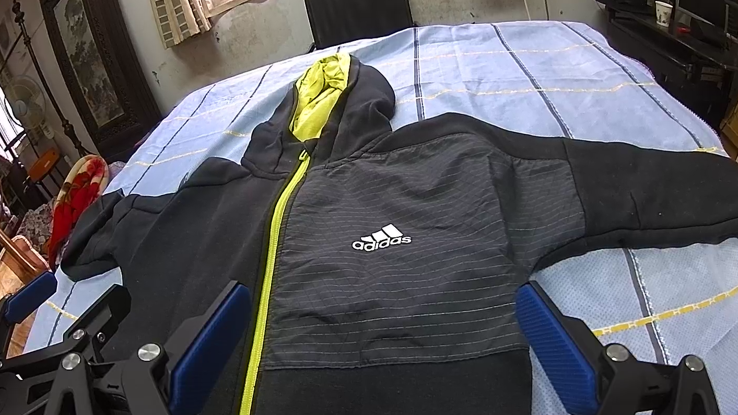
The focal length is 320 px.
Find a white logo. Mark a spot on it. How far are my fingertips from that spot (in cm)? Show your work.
Where the fingertips would meet: at (384, 284), depth ≈ 12.9 cm
White logo: at (382, 240), depth ≈ 23.0 cm
Ahead = object depth - fingertip depth = 23.0 - 12.9 = 10.1 cm
Right of the fingertips ≈ -0.1 cm
Down from the fingertips ≈ -0.4 cm
Distance = √(ahead² + right² + down²) = √(10.1² + (-0.1)² + (-0.4)²) = 10.1 cm
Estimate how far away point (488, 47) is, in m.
0.488
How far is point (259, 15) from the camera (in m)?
1.210
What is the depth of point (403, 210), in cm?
24.6
